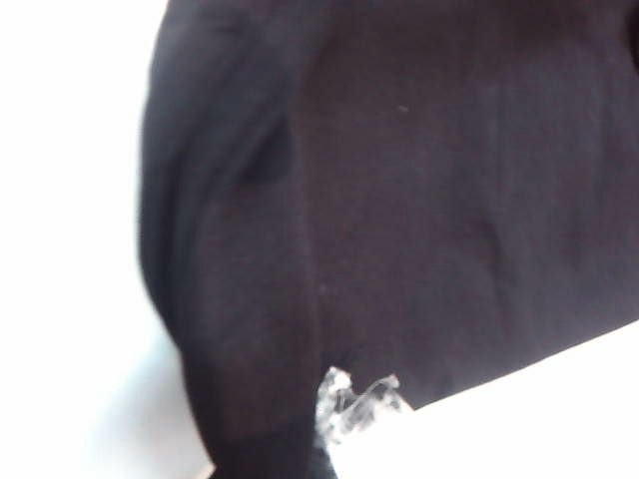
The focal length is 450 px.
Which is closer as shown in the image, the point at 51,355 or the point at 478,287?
the point at 51,355

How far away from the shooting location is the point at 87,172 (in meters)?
0.087

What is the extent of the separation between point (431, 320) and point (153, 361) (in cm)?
8.7

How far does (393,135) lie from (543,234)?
8.8 cm

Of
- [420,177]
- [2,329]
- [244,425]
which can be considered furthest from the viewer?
[420,177]

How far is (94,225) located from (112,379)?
32 mm

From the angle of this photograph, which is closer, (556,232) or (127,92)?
(127,92)

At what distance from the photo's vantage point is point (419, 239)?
0.143m

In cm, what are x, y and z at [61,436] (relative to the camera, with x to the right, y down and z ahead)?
(-5.2, 3.9, 8.9)

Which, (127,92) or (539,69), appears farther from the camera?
(539,69)

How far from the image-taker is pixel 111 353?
93 mm

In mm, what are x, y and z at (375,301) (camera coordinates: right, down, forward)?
(14, 18, 136)

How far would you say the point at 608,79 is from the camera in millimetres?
206

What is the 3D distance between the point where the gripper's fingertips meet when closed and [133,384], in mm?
33

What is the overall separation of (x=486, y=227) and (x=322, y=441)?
0.300 feet

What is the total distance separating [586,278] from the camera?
20.6cm

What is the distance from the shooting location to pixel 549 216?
186mm

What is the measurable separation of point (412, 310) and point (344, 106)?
6.6cm

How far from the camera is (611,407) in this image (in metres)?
0.243

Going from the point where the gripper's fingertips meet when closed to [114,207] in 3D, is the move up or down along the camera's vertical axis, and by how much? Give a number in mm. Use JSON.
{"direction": "up", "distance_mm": 45}

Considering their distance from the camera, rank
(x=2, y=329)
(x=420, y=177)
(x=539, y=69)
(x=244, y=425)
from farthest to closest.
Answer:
1. (x=539, y=69)
2. (x=420, y=177)
3. (x=244, y=425)
4. (x=2, y=329)

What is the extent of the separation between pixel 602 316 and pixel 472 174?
0.376ft

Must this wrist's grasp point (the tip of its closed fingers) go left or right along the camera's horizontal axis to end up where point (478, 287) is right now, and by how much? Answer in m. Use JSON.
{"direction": "right", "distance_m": 0.063}

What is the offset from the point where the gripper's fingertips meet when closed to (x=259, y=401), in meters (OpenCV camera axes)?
(-0.008, 0.002, 0.017)

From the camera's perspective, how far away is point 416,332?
0.146 metres

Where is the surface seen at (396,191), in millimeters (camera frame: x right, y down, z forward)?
(21, -15, 138)

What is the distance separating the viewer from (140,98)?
93mm
